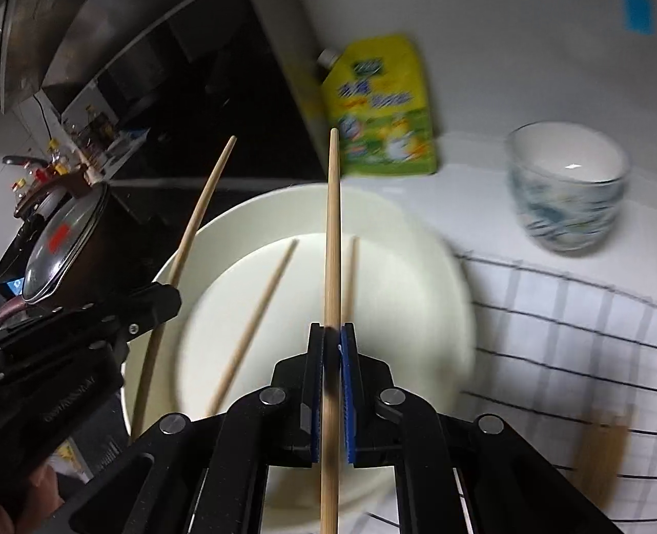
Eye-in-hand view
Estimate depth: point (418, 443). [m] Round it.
about 0.06 metres
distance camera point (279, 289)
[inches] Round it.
about 12 inches
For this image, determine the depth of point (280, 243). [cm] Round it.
about 34 centimetres
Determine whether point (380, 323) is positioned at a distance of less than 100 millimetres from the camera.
no
